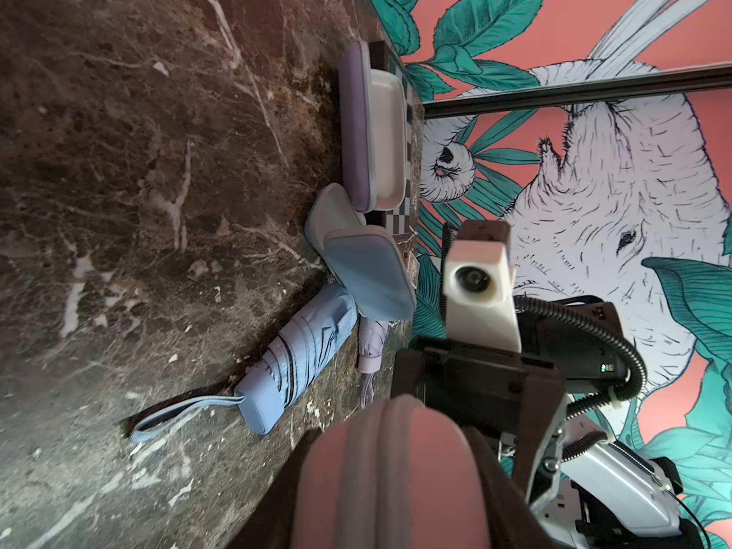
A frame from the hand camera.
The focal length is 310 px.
Of the surface at 682,534 and the surface at 302,531, which sits deeper in the scene? Answer: The surface at 682,534, I'd say.
I'd like the distance from the camera to the surface at 523,379. Answer: Roughly 17.8 cm.
How far does the camera sit from the surface at 516,148? Answer: It's about 77.0 cm away.
Which is closer to where the photo was taken from, the surface at 477,271 or the surface at 221,455? Answer: That's the surface at 477,271.
Taking 70 cm as the threshold, is the surface at 662,533 beyond it from the camera? Reply YES or NO. Answer: NO
how far between the surface at 516,148 and the surface at 662,533 Answer: Just about 72.7 cm.
